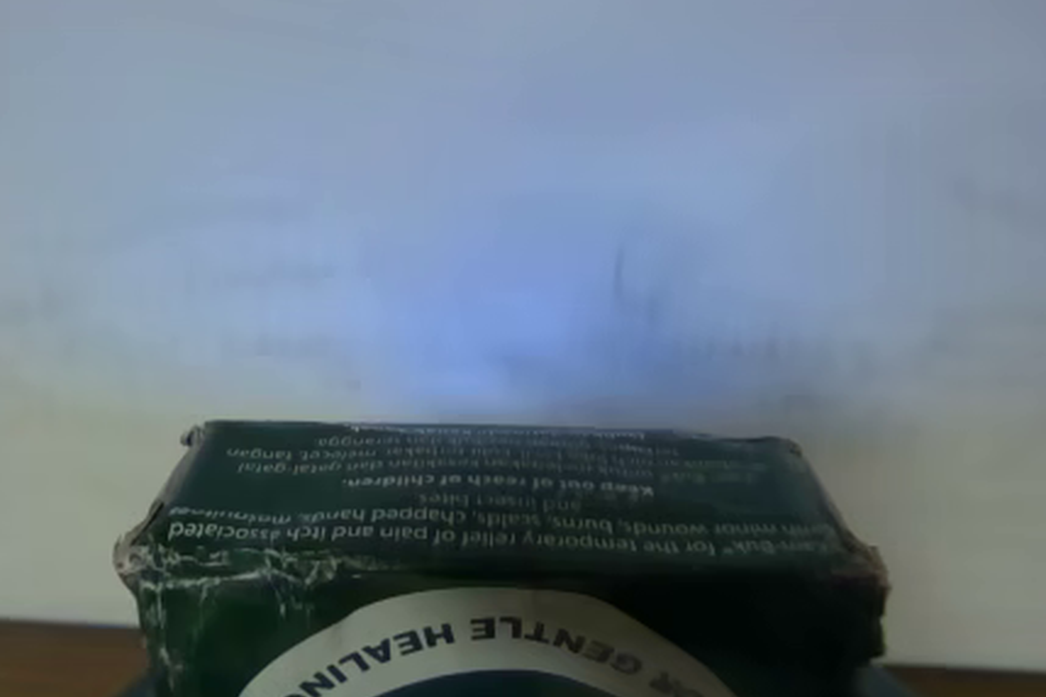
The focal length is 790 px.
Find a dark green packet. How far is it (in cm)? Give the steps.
Position in the image: (513, 632)
Opposite edges: (145, 632), (881, 632)
Apparent span = 881 − 145 = 736 px
True span ≈ 6.2 cm
Depth = focal length × true span ÷ apparent span = 790 × 6.2 ÷ 736 = 6.7 cm
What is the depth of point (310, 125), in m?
0.153
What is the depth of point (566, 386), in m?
0.193
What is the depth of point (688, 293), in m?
0.169
